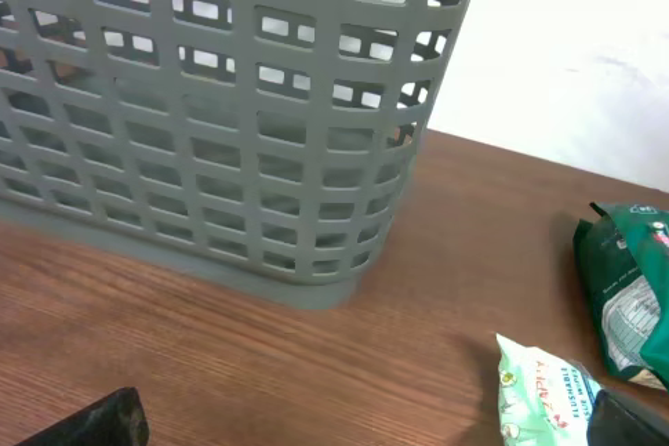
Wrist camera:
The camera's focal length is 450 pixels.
In this camera frame, the fingers aim at the wipes packet at (546, 413) once they move down.
